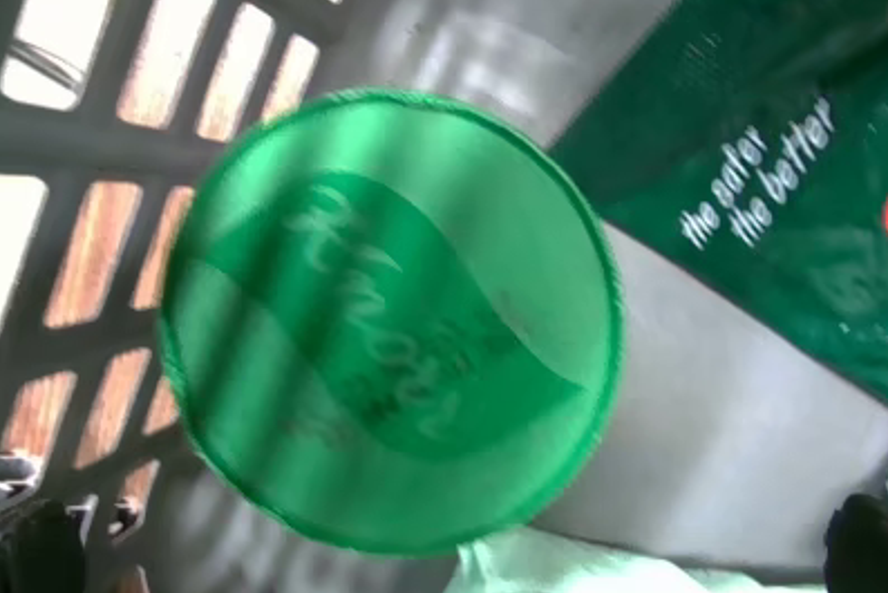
How far ahead of the fingertips, along the approach axis, is the green packet at pixel (871, 204) in mm? Format: JSON

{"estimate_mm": 76}

What left-right shift would put the TCP in line with the green packet at pixel (871, 204) in mm? Format: JSON Positive means left.

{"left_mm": -89}

